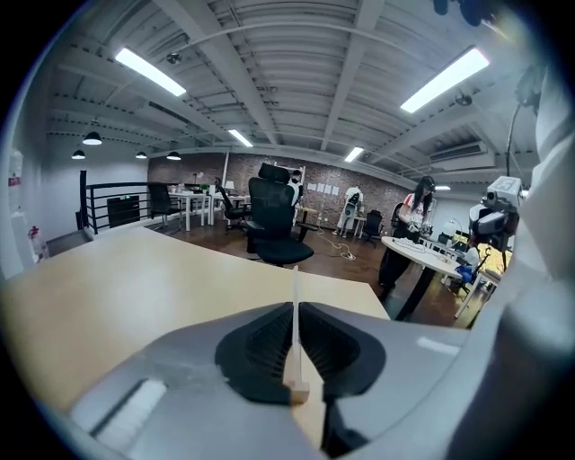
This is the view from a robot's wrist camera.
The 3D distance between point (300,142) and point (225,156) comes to 2.54 m.
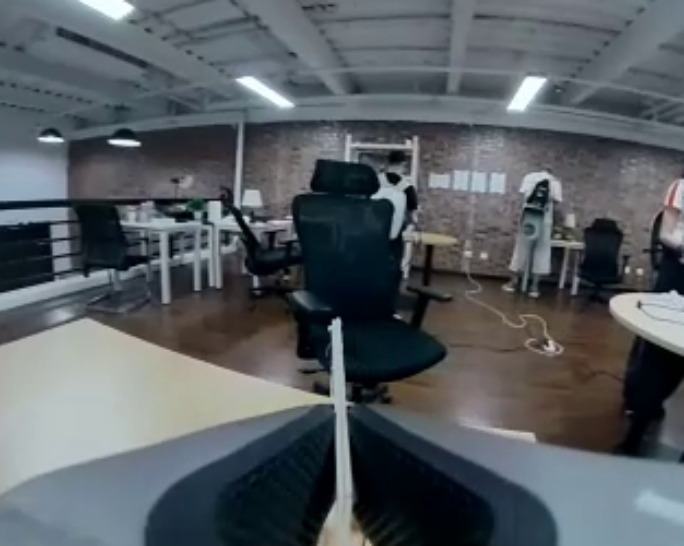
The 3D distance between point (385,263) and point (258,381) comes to 1.04 m.
